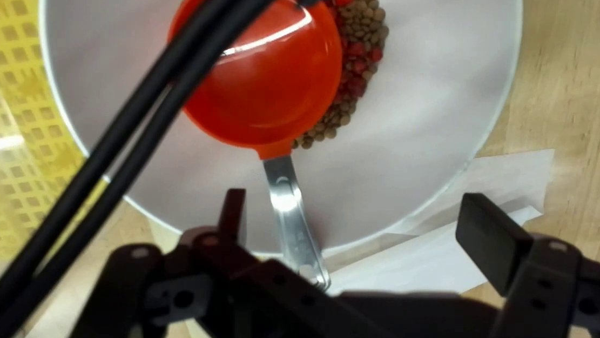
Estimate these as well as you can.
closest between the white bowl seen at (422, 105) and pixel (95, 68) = Pixel (95, 68)
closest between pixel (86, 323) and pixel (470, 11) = Pixel (86, 323)
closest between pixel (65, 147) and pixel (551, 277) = Pixel (551, 277)
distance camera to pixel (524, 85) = 0.234 m
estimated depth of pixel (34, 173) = 0.231 m
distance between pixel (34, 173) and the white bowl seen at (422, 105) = 0.224 m
